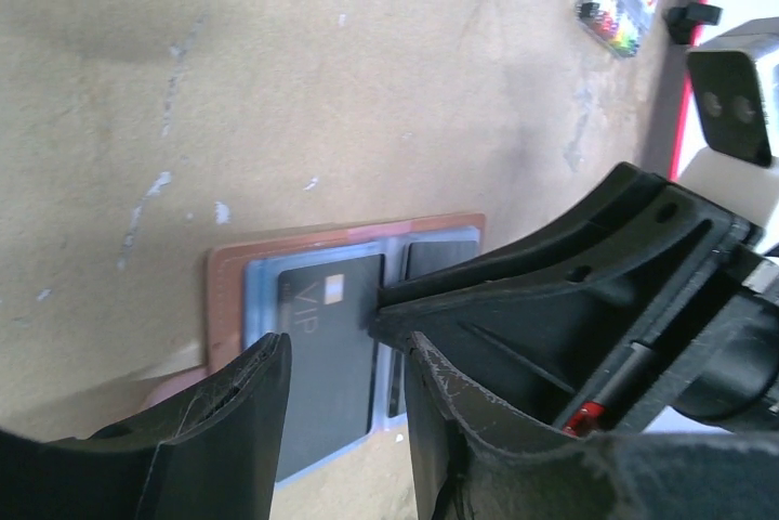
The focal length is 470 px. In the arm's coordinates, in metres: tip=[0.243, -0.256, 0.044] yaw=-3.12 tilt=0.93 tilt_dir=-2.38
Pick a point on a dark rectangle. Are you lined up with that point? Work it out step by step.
Dark rectangle: pixel (327, 293)
Where the gripper would land if lowered vertically: (290, 318)
Offset right in the picture ≈ 0.017 m
Offset up in the picture ≈ 0.006 m
Picture right, in the arm's axes = (cos(yaw), sin(yaw)) = (cos(-3.12), sin(-3.12)) = (-1.000, -0.022)
Picture up, in the arm's axes = (-sin(yaw), cos(yaw)) = (0.022, -1.000)
Move = offset right × picture right + offset up × picture up = 0.017 × (-1.000, -0.022) + 0.006 × (0.022, -1.000) = (-0.017, -0.006) m
Target = tip + move = (0.243, -0.256) + (-0.017, -0.006) = (0.226, -0.262) m
Distance to move = √((-0.017)² + (-0.006)²) = 0.018 m
Lined up (within 0.02 m)? 0.018 < 0.02, so yes
